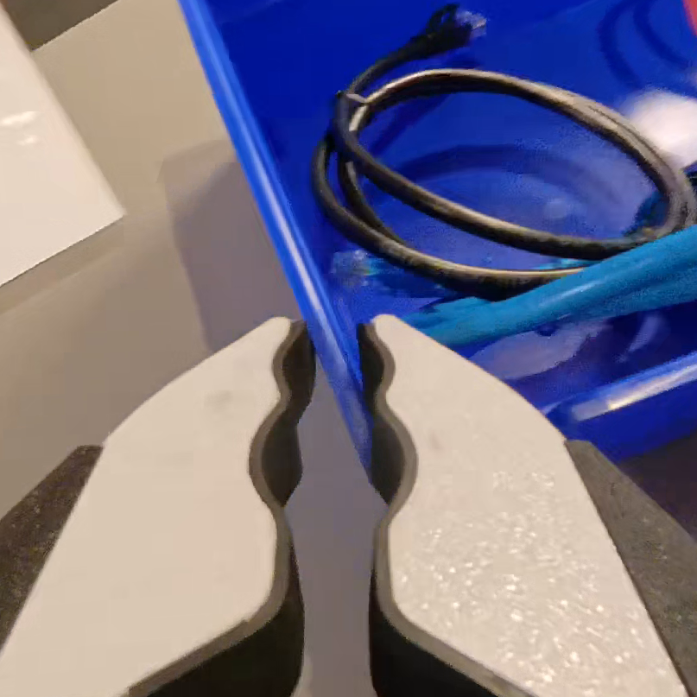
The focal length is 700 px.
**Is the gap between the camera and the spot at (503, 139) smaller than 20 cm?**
Nope.

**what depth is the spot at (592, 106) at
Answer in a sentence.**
The depth of the spot at (592, 106) is 23.8 cm.

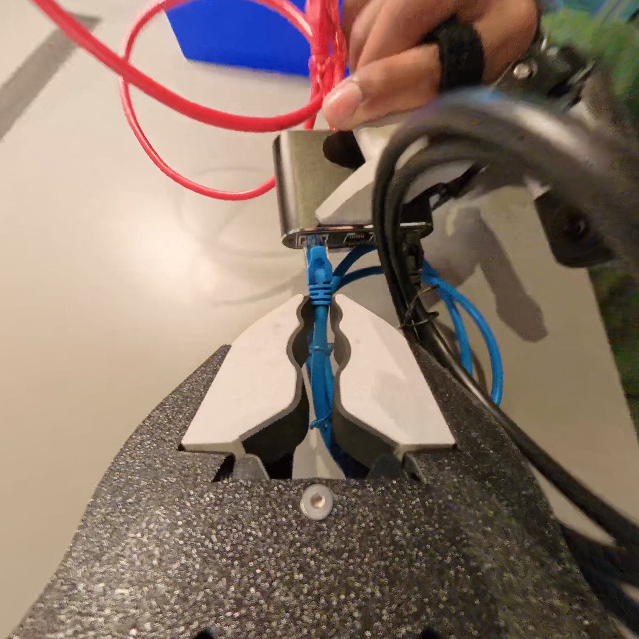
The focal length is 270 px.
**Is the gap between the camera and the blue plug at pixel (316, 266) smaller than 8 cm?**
Nope.

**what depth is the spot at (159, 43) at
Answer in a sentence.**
The depth of the spot at (159, 43) is 34.4 cm.

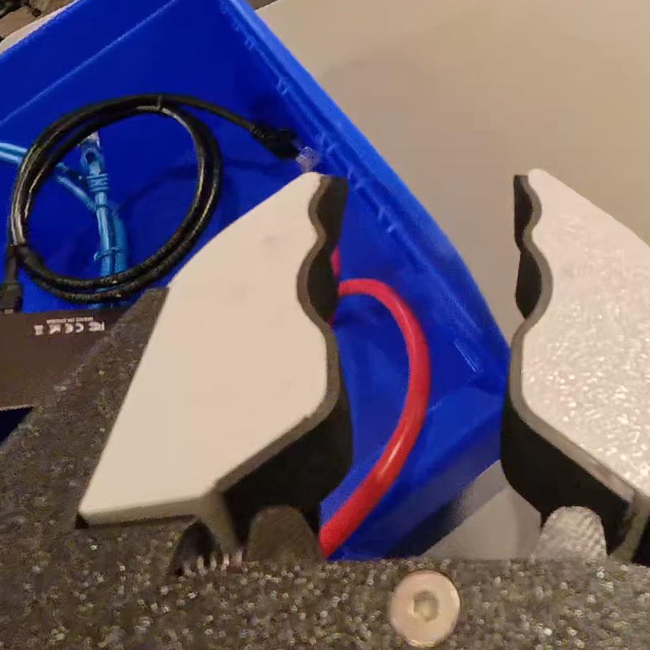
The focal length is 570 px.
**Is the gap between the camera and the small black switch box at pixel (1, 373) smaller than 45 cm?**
Yep.

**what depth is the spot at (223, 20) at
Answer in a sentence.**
The depth of the spot at (223, 20) is 31.1 cm.

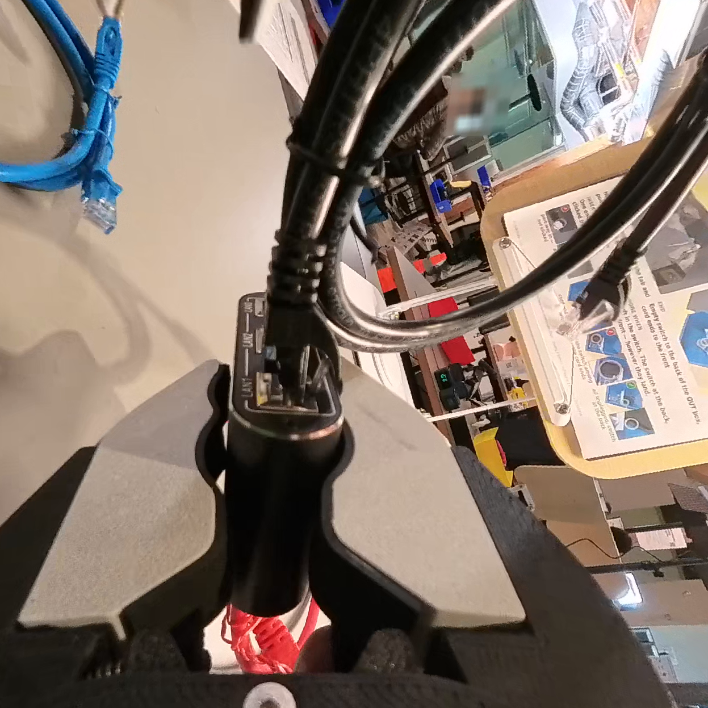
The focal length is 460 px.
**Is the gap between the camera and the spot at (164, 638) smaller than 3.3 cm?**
Nope.

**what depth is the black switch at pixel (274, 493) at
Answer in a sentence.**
The depth of the black switch at pixel (274, 493) is 8.5 cm.

